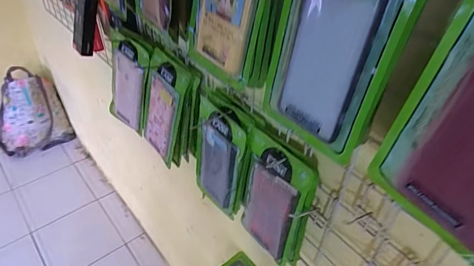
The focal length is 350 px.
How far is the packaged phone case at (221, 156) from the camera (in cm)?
58.9
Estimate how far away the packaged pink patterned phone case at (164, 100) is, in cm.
65.4
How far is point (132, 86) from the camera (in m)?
0.707
